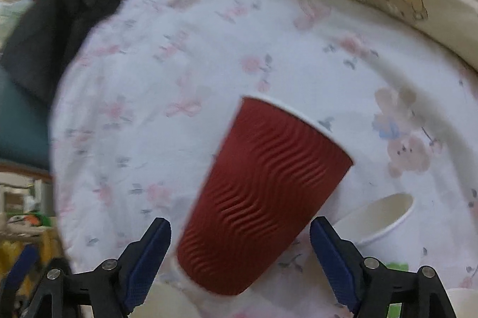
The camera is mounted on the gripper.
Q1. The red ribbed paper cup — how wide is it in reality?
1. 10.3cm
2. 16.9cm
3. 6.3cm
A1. 3

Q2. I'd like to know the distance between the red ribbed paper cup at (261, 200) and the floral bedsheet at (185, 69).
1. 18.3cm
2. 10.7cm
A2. 1

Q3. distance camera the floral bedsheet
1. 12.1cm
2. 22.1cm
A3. 2

